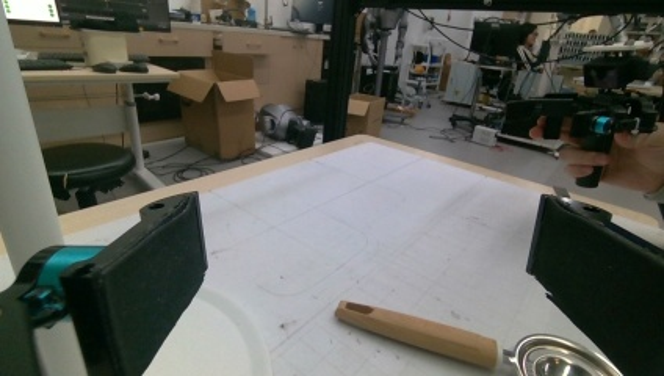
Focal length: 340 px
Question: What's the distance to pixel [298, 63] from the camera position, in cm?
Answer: 338.7 cm

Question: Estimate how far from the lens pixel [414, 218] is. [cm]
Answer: 44.6 cm

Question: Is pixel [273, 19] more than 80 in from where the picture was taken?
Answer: Yes

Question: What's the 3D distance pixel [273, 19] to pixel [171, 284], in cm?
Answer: 354.1 cm

